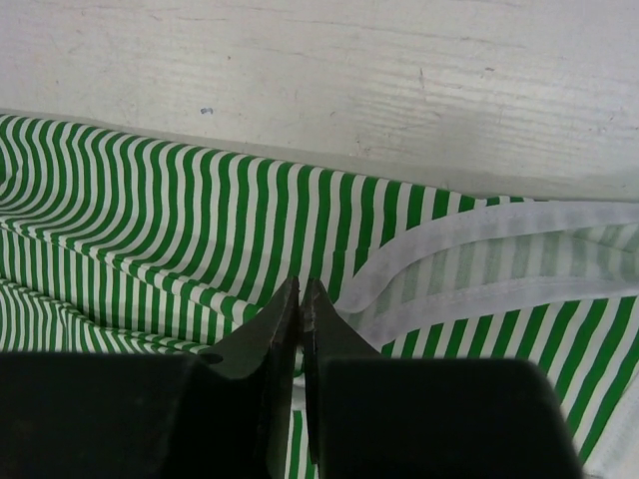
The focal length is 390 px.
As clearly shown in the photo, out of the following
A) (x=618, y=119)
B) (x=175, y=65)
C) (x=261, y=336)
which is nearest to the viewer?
(x=261, y=336)

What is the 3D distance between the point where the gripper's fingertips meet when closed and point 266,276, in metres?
0.051

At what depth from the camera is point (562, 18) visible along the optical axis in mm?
142

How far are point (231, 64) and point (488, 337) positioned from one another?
172mm

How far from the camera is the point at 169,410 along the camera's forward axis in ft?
0.133

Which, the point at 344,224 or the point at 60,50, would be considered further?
the point at 60,50

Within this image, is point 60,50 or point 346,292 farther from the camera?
point 60,50

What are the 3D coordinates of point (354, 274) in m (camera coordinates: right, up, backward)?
(0.016, -0.013, -0.179)

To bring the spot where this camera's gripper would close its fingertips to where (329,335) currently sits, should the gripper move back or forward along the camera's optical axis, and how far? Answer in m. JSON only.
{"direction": "back", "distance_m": 0.060}

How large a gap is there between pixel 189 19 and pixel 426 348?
192 millimetres

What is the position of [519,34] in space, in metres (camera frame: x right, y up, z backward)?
(0.076, 0.080, -0.147)

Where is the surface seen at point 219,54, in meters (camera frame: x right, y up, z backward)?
(-0.048, 0.091, -0.185)

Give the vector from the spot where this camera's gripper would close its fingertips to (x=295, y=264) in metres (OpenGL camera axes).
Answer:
(-0.006, 0.007, -0.040)

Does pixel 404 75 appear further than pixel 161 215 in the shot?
No

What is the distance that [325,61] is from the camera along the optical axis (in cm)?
17.1

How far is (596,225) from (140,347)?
23.0cm

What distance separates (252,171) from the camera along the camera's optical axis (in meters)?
0.188

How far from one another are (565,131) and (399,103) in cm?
6.5

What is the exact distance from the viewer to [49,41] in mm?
212

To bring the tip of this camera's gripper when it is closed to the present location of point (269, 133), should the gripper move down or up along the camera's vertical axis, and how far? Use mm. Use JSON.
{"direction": "up", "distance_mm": 70}

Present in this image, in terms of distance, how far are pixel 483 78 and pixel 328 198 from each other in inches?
3.13

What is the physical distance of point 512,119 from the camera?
15.5 cm

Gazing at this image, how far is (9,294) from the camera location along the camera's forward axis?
273 mm

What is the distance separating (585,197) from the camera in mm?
153

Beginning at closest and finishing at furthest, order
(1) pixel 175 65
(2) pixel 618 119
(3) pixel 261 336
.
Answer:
1. (3) pixel 261 336
2. (2) pixel 618 119
3. (1) pixel 175 65

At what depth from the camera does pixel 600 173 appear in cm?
15.0

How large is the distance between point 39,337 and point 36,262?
0.057m
